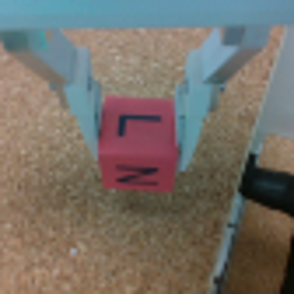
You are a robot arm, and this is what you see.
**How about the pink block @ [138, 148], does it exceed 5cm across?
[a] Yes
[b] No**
[b]

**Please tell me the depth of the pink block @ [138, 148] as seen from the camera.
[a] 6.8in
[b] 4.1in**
[a]

